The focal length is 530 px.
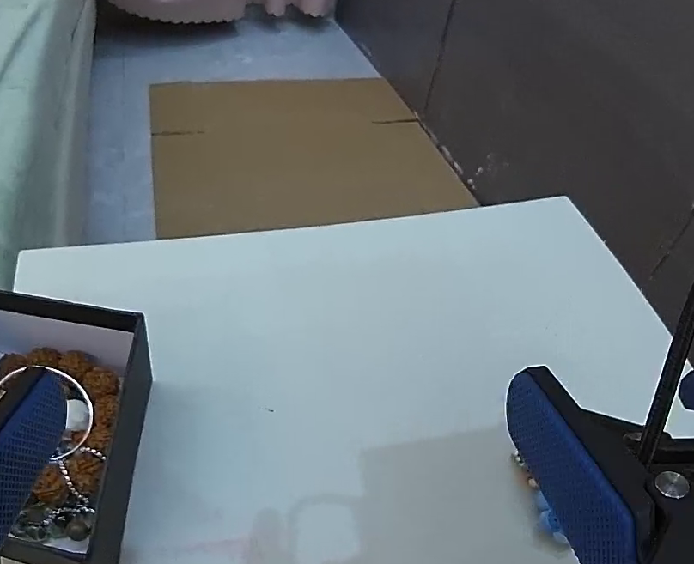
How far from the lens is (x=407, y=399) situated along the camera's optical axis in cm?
29.3

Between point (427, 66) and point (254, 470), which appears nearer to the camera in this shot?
point (254, 470)

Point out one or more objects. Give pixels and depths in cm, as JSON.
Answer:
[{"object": "black open jewelry box", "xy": [113, 477], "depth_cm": 18.8}]

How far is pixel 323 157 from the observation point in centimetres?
115.9

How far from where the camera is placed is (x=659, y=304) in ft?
2.38

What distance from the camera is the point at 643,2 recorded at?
62.7cm

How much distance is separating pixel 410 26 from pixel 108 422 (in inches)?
51.40

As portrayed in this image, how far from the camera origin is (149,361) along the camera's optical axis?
0.820ft

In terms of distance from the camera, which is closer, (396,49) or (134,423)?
(134,423)

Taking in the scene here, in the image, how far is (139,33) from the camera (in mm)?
1440

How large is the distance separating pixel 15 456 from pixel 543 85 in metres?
0.99

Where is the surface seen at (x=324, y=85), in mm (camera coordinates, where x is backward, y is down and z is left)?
(-1387, -539, 56)

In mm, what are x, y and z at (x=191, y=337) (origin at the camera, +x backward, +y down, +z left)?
(-292, 33, 87)

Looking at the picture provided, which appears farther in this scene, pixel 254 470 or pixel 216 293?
pixel 216 293

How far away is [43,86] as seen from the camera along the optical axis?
488mm

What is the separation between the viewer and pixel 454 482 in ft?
0.86

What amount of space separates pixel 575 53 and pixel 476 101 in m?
0.32

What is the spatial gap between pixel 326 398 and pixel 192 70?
129.7 cm
